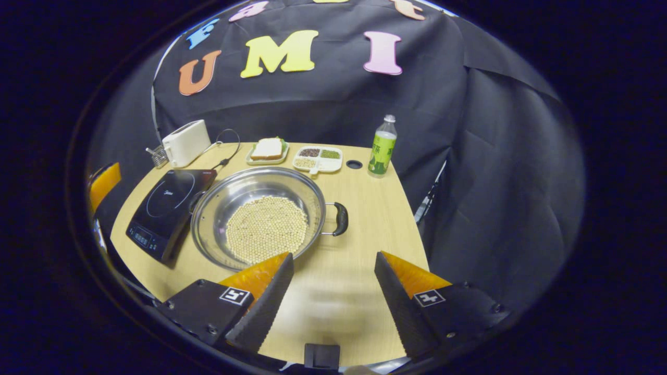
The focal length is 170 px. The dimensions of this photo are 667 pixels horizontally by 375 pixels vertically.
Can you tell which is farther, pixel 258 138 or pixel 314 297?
pixel 258 138

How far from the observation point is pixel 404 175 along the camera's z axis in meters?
0.910

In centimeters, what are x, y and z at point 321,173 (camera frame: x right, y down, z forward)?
(-4.1, -6.6, 51.5)

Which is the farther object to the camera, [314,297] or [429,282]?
[314,297]

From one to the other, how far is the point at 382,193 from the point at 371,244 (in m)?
0.186

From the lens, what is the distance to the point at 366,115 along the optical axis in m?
0.681

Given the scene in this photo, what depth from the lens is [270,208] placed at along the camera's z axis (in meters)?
0.380

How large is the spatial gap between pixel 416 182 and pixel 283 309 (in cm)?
98.4

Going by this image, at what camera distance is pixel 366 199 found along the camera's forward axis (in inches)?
17.02

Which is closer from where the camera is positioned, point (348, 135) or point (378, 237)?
point (378, 237)

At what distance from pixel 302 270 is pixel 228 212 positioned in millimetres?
230

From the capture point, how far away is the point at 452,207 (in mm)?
708

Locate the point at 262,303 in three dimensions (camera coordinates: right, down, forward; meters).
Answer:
(-0.040, 0.069, 0.066)

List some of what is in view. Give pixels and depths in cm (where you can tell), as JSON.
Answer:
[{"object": "sandwich plate", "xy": [267, 150], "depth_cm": 54.6}, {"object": "divided dish", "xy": [318, 158], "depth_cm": 56.1}, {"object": "toaster", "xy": [186, 143]}, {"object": "induction cooktop", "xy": [167, 205]}, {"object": "pot", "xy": [260, 218], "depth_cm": 35.4}, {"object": "green bottle", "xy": [382, 147], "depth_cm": 43.3}]

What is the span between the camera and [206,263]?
23.8cm

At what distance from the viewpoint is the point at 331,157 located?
0.576 metres

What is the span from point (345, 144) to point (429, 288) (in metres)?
0.791

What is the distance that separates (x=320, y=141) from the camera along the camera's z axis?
2.584 feet
